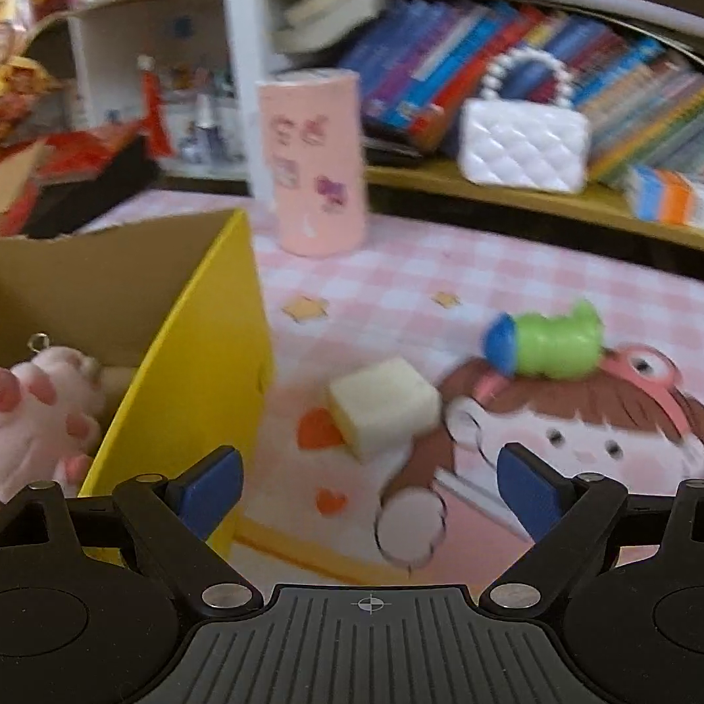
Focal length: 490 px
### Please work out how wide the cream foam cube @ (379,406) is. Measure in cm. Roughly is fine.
Close to 6 cm.

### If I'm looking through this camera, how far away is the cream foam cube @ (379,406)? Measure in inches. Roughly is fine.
Around 10 in.

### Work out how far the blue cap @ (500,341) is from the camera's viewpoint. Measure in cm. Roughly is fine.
29 cm.

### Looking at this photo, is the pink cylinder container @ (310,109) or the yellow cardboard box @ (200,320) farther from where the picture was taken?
The pink cylinder container, I'd say.

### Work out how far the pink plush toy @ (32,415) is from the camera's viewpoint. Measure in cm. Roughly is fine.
Its depth is about 20 cm.

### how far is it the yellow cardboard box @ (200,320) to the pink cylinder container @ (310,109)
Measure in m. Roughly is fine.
Approximately 0.24 m.

